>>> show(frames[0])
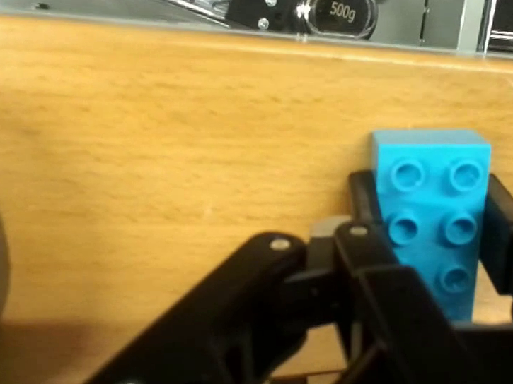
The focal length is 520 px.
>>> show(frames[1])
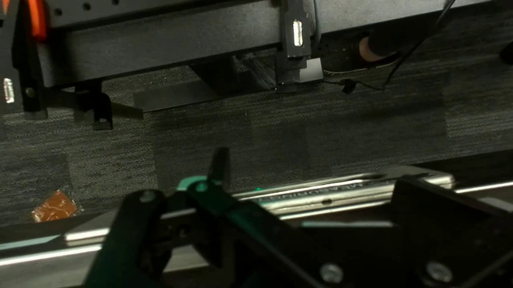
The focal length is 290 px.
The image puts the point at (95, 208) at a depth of 111.2 cm.
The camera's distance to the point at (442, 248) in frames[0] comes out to 15.0 cm.
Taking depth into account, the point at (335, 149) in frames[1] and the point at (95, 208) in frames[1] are 92.5 cm apart.
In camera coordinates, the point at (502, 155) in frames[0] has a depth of 16.9 cm.
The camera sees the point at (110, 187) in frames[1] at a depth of 111.2 cm.
